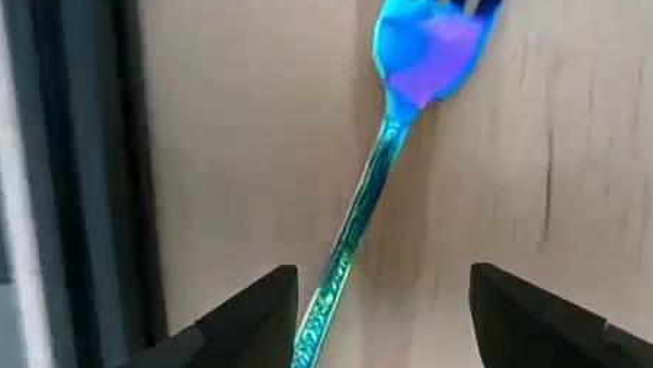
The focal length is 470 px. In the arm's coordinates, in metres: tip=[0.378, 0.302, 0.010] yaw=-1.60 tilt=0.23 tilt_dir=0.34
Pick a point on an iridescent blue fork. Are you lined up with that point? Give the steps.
Iridescent blue fork: pixel (371, 188)
Where the gripper would land: (389, 278)
Offset right in the image: about -0.005 m
Offset up in the image: about 0.023 m
Image right, in the arm's axes = (cos(yaw), sin(yaw)) = (cos(-1.60), sin(-1.60)) = (-0.029, -1.000)
Image up, in the arm's axes = (-sin(yaw), cos(yaw)) = (1.000, -0.029)
Move = offset right * image right + offset up * image up = -0.005 * (-0.029, -1.000) + 0.023 * (1.000, -0.029) = (0.023, 0.004) m
New position = tip + move = (0.378, 0.302) + (0.023, 0.004) = (0.401, 0.306) m
Distance to move = sqrt(0.023^2 + 0.004^2) = 0.023 m
Lined up (within 0.02 m)? 0.023 >= 0.02, so no
